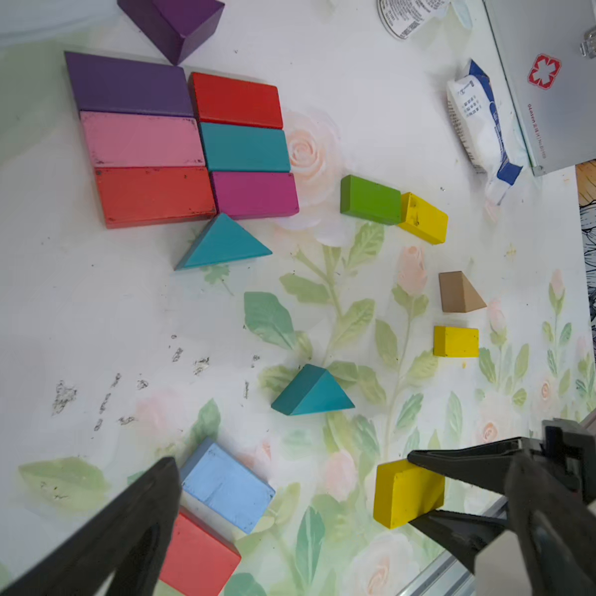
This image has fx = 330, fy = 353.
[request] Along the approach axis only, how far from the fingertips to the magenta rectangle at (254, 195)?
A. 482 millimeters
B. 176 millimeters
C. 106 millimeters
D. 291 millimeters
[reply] B
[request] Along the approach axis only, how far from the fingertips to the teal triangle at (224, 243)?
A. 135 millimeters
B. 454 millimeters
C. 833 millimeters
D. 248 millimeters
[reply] A
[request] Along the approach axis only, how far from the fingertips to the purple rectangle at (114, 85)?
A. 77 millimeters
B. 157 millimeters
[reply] B
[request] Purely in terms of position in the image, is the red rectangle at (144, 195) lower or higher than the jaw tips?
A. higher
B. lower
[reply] A
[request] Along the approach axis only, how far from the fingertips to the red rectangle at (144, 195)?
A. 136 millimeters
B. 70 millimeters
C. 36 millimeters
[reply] A
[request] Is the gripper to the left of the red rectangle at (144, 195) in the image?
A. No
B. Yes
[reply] A
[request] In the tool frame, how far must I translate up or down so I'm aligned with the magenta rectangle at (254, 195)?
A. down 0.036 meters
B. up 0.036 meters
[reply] B
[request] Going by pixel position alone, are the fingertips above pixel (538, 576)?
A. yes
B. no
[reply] A
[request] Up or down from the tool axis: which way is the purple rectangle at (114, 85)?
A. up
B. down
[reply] A
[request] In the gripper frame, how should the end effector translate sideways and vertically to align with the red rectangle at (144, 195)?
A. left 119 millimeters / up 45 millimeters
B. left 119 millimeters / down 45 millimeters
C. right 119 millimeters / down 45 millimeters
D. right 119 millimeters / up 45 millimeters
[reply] A
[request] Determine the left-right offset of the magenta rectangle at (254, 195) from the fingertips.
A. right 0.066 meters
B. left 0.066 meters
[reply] B
